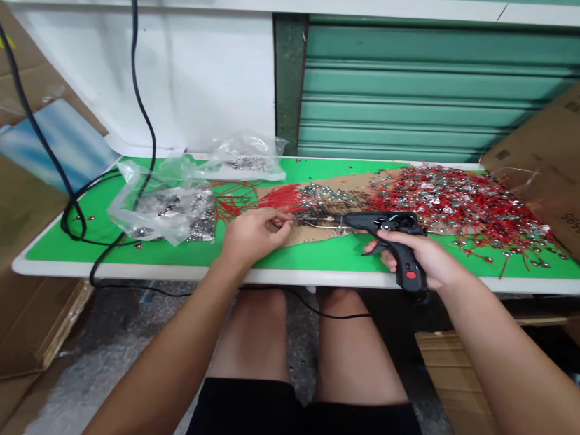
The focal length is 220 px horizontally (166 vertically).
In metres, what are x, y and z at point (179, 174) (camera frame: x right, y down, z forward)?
(-0.204, -0.106, 0.399)

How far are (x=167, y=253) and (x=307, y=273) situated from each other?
0.24m

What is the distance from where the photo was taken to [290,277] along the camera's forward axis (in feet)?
1.14

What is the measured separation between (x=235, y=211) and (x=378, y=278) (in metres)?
0.29

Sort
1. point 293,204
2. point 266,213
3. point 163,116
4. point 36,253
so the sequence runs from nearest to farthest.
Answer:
point 266,213 < point 293,204 < point 163,116 < point 36,253

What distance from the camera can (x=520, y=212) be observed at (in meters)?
0.44

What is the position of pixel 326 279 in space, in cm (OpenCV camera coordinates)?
(5.7, 12.6, 34.7)

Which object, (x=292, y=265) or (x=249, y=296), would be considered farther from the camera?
(x=249, y=296)

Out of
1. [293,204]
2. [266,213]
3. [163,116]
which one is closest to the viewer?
[266,213]

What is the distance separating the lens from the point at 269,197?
444 millimetres

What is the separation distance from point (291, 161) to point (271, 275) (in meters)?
0.36

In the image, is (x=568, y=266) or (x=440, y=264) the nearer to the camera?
(x=440, y=264)

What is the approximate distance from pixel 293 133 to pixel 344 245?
1.214 ft

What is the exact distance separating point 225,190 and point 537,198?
63.7 centimetres

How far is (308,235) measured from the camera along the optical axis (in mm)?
390

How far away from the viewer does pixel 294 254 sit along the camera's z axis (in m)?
0.37

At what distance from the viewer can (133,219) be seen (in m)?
0.28

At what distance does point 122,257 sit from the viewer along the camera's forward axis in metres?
0.37

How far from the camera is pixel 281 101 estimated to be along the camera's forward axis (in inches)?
17.12

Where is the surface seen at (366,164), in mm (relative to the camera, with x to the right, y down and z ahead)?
(193, -177, 540)

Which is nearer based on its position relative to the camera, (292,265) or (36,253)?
(292,265)

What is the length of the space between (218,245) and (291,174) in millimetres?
269

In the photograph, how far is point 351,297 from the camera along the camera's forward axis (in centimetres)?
50.5
